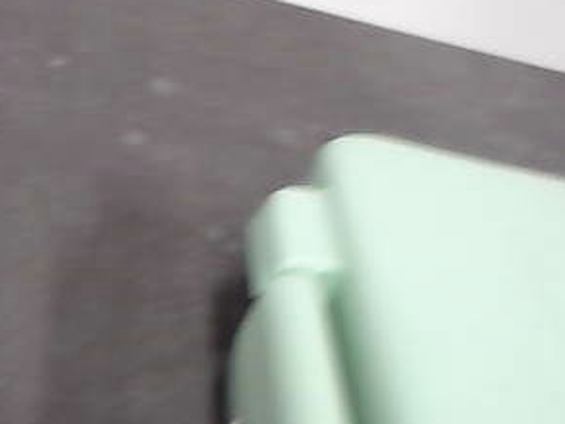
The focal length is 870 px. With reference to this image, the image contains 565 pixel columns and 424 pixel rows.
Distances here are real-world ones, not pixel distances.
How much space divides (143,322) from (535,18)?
20.89 inches

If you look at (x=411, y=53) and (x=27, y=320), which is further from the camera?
(x=411, y=53)

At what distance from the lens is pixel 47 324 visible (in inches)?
13.32

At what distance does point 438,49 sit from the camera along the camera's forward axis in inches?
29.53

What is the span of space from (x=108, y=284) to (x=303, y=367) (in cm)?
13.9

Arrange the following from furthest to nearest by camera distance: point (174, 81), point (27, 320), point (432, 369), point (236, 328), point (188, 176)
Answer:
point (174, 81), point (188, 176), point (236, 328), point (27, 320), point (432, 369)

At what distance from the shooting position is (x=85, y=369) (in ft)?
1.069

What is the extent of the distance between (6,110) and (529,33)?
0.486 m

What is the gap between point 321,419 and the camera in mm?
241

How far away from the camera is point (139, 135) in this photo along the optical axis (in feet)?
1.565

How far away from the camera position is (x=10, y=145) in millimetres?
430

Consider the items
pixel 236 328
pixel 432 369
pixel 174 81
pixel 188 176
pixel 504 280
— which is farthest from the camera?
pixel 174 81

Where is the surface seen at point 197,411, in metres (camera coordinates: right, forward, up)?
(-0.032, 0.327, -0.076)

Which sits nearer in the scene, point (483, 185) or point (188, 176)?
point (483, 185)

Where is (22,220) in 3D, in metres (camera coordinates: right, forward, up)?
(-0.116, 0.385, -0.004)

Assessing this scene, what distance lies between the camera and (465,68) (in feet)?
2.395

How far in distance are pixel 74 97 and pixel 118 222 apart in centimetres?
11.3

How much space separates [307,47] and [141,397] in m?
0.394

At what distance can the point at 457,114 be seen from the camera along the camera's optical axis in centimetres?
64.2

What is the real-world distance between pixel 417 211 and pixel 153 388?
0.120 metres

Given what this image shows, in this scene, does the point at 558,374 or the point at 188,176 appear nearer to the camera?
the point at 558,374

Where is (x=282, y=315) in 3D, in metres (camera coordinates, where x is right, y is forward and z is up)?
(0.000, 0.278, -0.033)

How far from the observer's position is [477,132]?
0.630 metres
